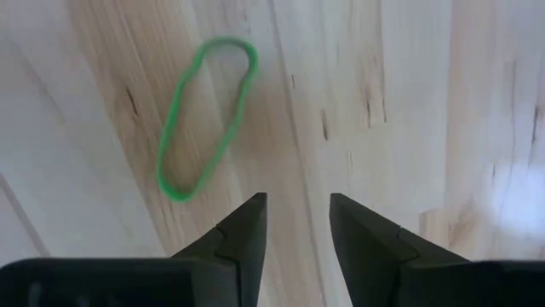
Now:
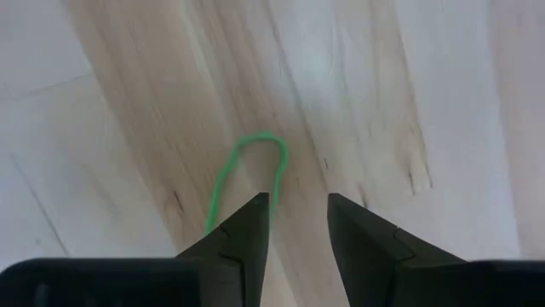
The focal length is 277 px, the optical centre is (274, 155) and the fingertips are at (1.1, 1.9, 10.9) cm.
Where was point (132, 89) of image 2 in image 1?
out of view
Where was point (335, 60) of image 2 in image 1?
out of view
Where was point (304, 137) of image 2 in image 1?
[274, 46]
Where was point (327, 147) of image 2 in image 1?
[296, 64]
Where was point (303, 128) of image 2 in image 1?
[274, 36]
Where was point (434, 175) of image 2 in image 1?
[389, 110]
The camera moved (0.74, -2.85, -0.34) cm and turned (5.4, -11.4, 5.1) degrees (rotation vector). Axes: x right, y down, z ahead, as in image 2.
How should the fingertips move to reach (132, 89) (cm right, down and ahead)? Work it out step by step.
Match in image 1: out of view, so can't triangulate
Depth by eye: about 11.5 cm
Right of the camera = (x - centre x) * depth / focal length = (132 - 274) * 11.5 / 277 = -5.9 cm
Down from the camera = (y - centre y) * depth / focal length = (89 - 155) * 11.5 / 277 = -2.7 cm
From the fingertips = (right, down, depth) - fingertips = (-5.9, -2.7, 11.5) - (1.1, 1.9, 10.9) = (-7.0, -4.6, 0.6) cm
If I closed now, would that point be between the fingertips? no
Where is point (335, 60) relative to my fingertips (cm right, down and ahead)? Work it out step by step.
Match in image 1: out of view, so can't triangulate
Depth by eye: about 12.4 cm
Right of the camera = (x - centre x) * depth / focal length = (335 - 274) * 12.4 / 277 = 2.7 cm
Down from the camera = (y - centre y) * depth / focal length = (60 - 155) * 12.4 / 277 = -4.3 cm
From the fingertips = (right, down, depth) - fingertips = (2.7, -4.3, 12.4) - (1.1, 1.9, 10.9) = (1.6, -6.2, 1.5) cm
If I closed now, would that point be between the fingertips? no
